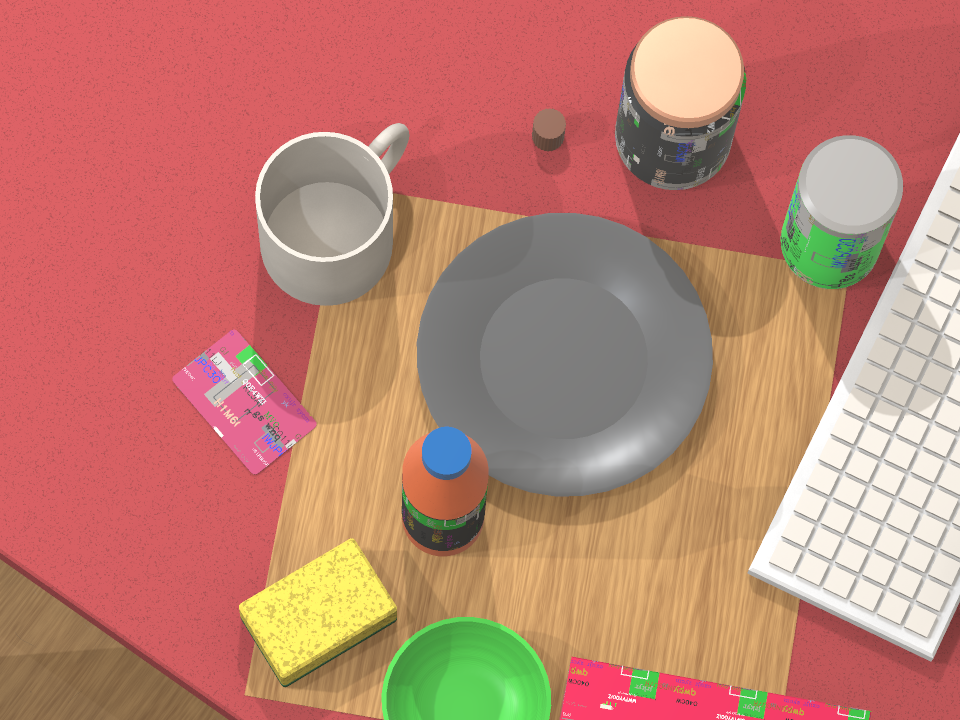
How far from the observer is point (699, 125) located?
233.3 centimetres

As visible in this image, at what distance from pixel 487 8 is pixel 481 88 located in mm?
58

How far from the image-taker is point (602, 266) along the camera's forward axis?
7.938 feet

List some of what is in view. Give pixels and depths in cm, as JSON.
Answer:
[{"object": "bottle", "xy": [444, 492], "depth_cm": 224.7}, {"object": "card", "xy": [244, 401], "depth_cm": 239.6}]

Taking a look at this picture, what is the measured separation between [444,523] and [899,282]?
358 millimetres

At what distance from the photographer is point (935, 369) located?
2.40 metres

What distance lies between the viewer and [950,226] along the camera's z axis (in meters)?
2.42

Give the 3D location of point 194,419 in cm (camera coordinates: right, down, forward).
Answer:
(-18.6, 3.9, 239.3)

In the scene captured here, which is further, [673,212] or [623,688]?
[673,212]

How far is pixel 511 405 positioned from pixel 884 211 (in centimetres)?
27.6

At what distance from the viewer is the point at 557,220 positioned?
2421 mm

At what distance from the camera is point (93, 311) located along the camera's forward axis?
7.915 feet

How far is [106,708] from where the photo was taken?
298.8cm

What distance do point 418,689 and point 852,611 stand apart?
281mm

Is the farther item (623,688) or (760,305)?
(760,305)

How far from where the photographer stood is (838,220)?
2.31m

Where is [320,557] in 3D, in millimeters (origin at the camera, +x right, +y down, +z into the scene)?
(-101, 125, 2335)
